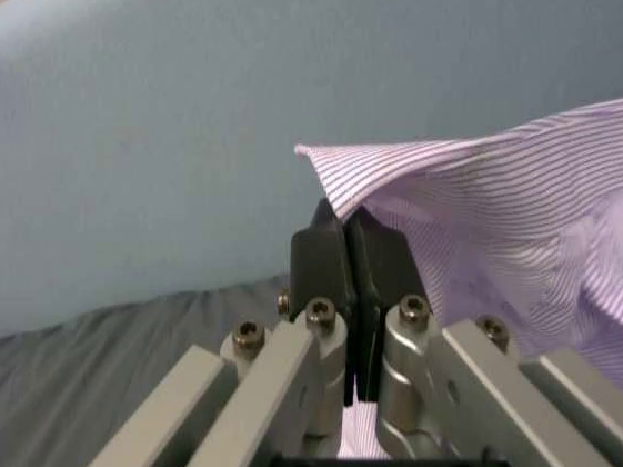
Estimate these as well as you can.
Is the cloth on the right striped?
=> Yes, the cloth on the right has stripes.
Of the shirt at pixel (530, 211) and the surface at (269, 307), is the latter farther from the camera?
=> Yes.
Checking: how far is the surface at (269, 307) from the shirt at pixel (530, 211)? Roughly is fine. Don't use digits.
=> Forty-one centimetres.
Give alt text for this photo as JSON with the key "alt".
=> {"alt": "A robot gripper pinching the corner of a purple and white fabric, with a dark grey cloth and a plain blue-grey surface behind"}
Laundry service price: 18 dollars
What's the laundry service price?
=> 18 dollars
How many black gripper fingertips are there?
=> There are two black gripper fingertips.
